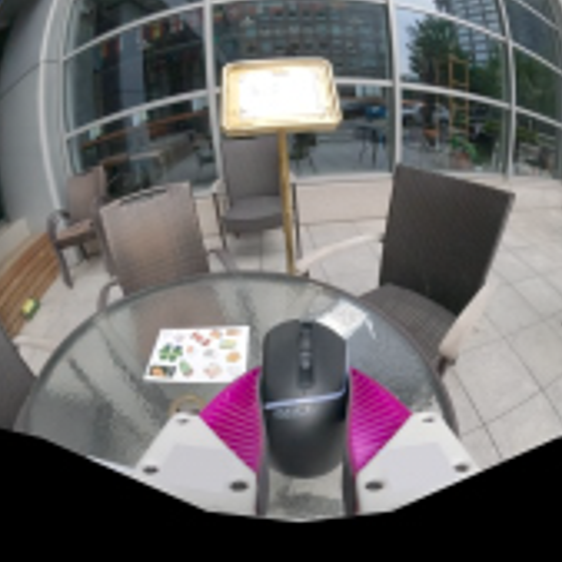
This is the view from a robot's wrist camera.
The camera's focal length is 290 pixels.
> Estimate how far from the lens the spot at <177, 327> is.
around 25.8 inches
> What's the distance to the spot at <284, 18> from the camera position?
around 72.2 inches
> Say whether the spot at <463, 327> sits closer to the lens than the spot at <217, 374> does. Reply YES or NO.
NO
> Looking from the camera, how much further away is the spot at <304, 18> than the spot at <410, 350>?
around 51.7 inches
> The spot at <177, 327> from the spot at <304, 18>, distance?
around 110.9 inches
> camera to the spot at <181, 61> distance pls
around 81.6 inches
